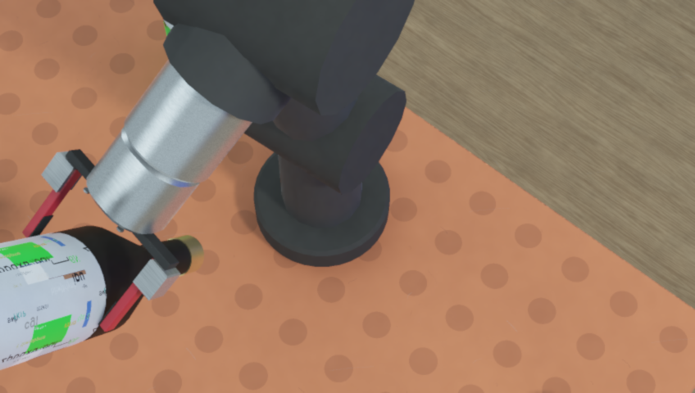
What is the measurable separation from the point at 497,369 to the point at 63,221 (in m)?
0.466

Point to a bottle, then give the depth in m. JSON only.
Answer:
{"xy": [70, 286], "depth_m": 0.719}

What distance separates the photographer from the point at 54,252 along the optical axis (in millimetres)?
725

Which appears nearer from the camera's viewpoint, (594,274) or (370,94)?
(370,94)

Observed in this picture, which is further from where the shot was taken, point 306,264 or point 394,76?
point 394,76

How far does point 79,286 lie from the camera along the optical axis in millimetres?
726

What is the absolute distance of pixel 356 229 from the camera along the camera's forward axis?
1.143 meters

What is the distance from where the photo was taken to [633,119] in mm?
2257

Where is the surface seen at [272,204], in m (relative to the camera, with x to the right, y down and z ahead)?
(-0.076, 0.008, 1.155)

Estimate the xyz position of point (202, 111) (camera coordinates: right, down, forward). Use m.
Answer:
(-0.085, -0.049, 0.668)

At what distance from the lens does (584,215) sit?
2160 millimetres

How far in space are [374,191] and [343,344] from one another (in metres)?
0.159

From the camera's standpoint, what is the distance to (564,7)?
2.378 m

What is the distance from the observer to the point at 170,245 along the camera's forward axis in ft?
2.832

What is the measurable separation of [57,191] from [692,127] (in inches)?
68.44

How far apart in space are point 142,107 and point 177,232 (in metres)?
0.502

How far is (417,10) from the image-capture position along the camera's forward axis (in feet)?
7.780

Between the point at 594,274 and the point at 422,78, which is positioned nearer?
the point at 594,274
